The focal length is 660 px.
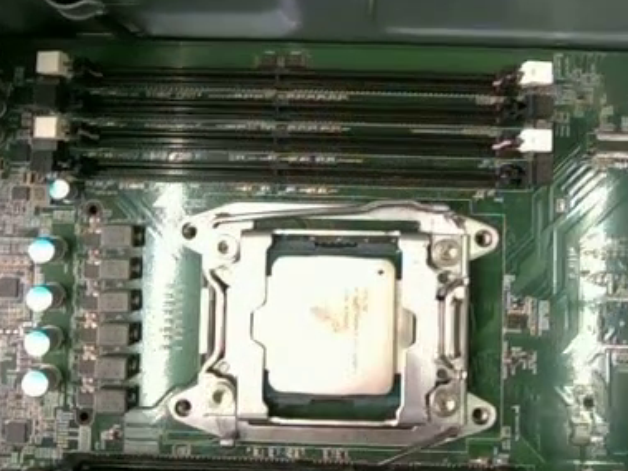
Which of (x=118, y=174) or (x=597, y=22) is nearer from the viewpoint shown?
(x=597, y=22)

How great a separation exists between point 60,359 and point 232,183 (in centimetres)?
7.9

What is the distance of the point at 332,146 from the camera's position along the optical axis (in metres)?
0.208

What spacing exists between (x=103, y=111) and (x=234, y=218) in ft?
0.179

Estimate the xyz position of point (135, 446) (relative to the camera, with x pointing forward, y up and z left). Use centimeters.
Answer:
(21.3, -6.7, 5.7)

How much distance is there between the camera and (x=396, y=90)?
208mm

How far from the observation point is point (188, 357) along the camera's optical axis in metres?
0.212

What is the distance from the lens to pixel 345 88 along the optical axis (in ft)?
0.688

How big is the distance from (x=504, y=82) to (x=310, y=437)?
0.127 m

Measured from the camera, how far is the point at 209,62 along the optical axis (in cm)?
21.5

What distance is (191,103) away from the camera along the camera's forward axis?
8.34 inches

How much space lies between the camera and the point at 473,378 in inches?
8.16

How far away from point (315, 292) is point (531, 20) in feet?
0.345

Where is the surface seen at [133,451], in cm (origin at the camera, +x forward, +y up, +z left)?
(21.3, -6.9, 5.7)

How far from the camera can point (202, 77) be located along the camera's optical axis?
213 millimetres
